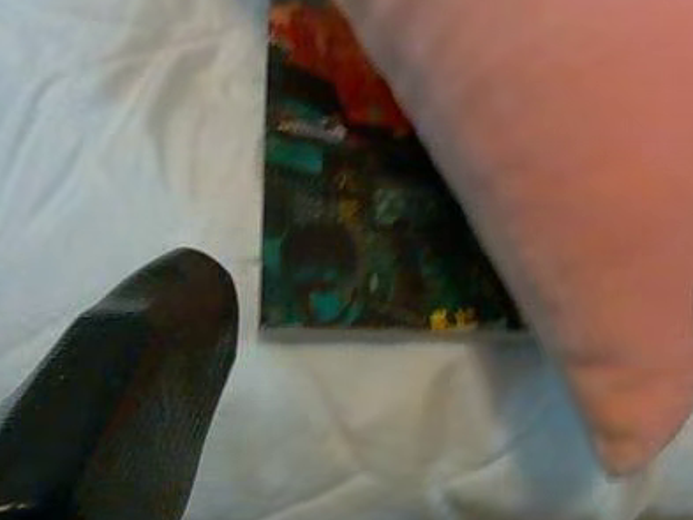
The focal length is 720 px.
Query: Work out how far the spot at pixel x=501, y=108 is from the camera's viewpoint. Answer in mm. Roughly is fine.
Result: 217
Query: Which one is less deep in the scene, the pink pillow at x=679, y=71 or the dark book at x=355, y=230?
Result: pink pillow
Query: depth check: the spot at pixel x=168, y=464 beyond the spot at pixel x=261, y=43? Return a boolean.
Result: False
